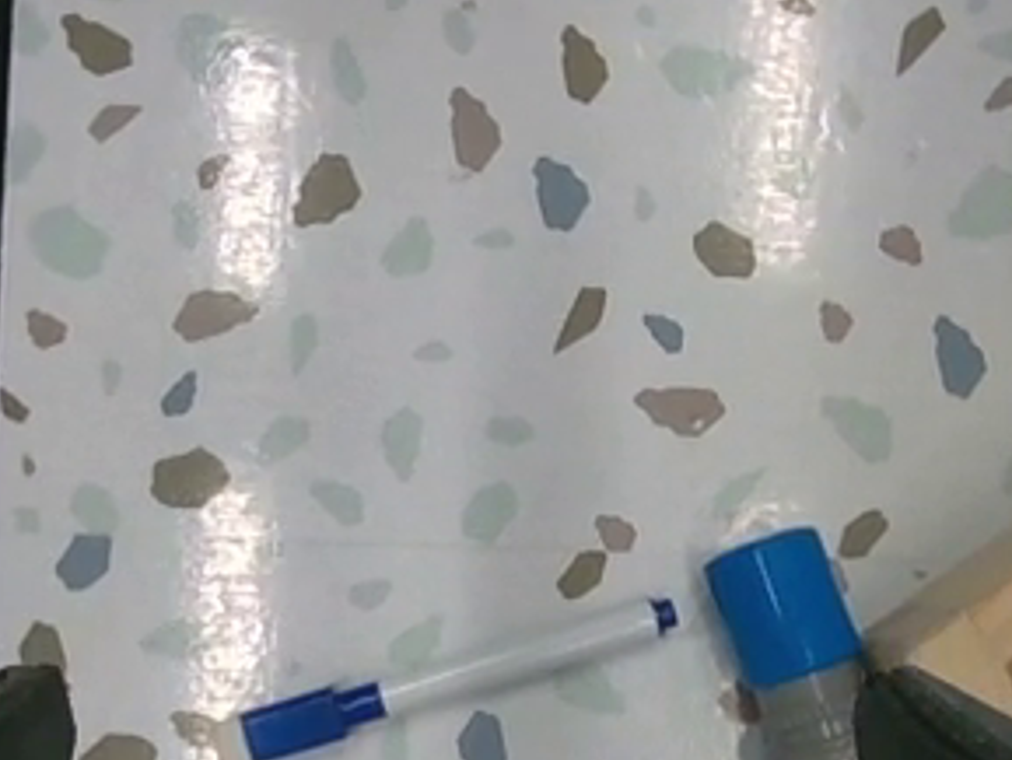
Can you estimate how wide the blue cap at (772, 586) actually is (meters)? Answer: Approx. 0.025 meters
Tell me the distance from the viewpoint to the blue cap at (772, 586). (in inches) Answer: Approx. 11.9 inches
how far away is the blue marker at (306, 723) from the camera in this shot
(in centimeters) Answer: Approx. 32.1 centimeters
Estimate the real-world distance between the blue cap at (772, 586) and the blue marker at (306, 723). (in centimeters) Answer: Approx. 11.1 centimeters
